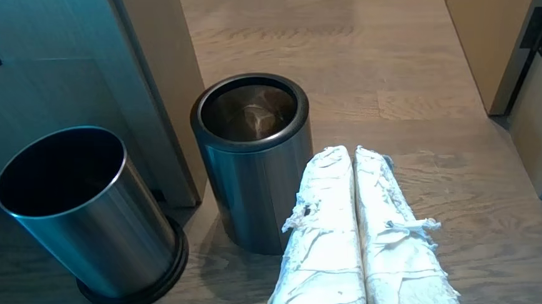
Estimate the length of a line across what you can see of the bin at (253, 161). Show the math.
Physical size ~ 37.1 cm
Endpoints: (246, 74), (262, 253)
Size in pixels = sqrt((262 - 246)**2 + (253 - 74)**2) = 180 px
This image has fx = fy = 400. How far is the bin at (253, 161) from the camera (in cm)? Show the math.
Depth = focal length * physical size / size in pixels = 400 * 37.1 / 180 = 82.4 cm
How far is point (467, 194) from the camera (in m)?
0.960
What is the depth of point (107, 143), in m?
0.716
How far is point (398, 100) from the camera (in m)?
1.197
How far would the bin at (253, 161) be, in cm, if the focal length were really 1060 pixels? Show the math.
Depth = focal length * physical size / size in pixels = 1060 * 37.1 / 180 = 218.5 cm
